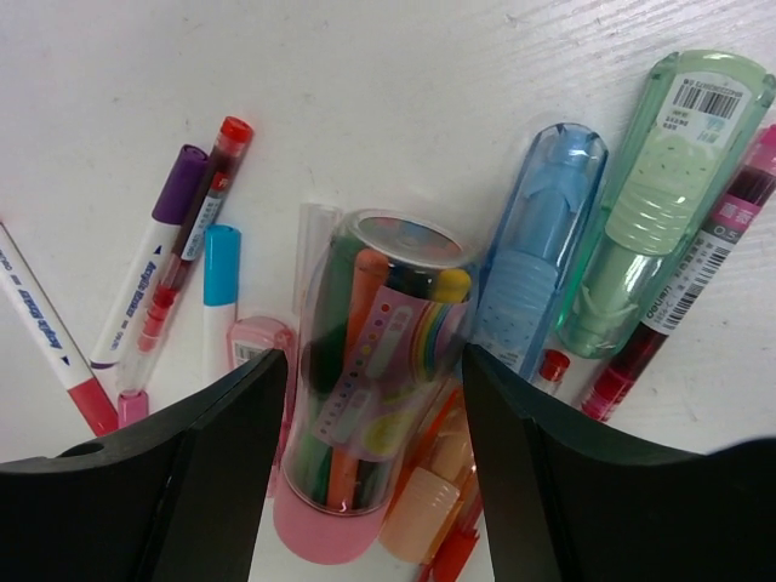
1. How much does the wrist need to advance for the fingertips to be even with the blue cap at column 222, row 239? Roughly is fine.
Approximately 0.05 m
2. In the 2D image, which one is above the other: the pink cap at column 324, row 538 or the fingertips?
The fingertips
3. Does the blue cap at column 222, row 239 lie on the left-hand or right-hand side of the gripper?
Left
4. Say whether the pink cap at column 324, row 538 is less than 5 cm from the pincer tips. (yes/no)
No
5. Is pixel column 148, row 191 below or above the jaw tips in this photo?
Above
